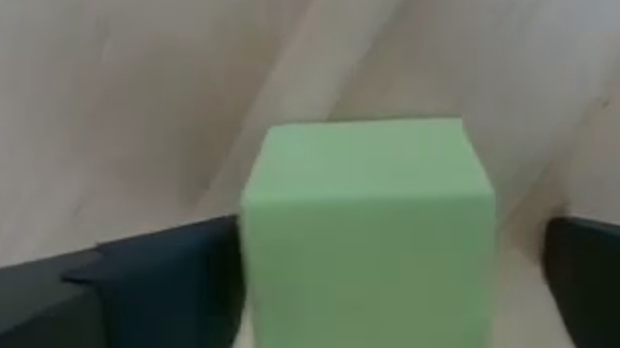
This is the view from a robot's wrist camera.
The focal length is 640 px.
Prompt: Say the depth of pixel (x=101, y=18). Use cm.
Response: Roughly 9.7 centimetres

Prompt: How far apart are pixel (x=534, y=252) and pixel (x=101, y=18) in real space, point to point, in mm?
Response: Roughly 78 millimetres

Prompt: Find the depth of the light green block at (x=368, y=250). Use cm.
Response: Roughly 7.7 centimetres

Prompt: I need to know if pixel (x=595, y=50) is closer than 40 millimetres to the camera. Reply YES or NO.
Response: NO

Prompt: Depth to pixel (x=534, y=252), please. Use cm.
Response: Roughly 10.5 centimetres

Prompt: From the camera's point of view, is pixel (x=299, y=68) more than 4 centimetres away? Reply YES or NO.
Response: YES

